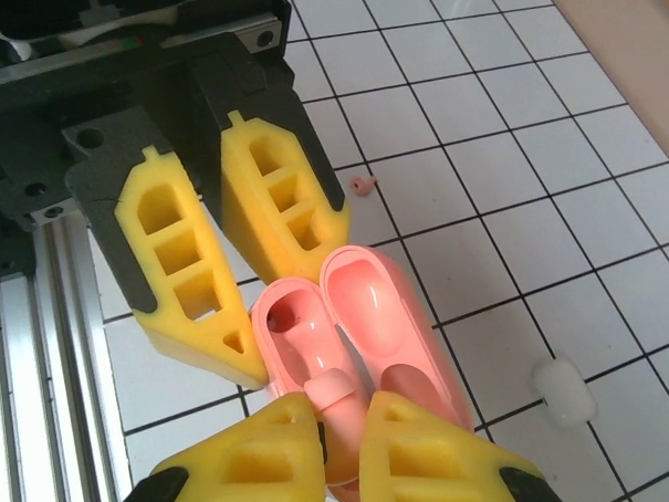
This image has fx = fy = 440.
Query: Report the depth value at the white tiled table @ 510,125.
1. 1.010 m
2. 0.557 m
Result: 2
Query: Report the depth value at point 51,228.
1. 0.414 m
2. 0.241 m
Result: 1
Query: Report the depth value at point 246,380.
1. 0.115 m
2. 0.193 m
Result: 1
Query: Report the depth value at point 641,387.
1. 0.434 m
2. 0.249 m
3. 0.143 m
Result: 1
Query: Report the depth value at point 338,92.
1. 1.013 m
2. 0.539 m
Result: 2
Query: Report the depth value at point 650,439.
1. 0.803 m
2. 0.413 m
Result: 2
